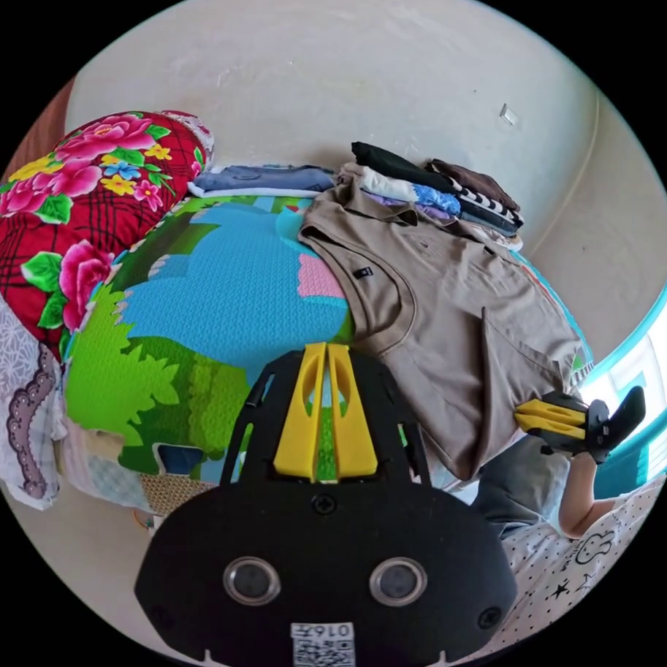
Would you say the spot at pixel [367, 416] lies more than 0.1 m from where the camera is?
nope
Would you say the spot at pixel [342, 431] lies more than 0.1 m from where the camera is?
nope
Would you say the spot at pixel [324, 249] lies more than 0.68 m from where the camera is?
nope
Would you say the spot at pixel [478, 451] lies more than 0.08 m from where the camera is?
yep
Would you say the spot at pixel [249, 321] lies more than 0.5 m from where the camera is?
nope
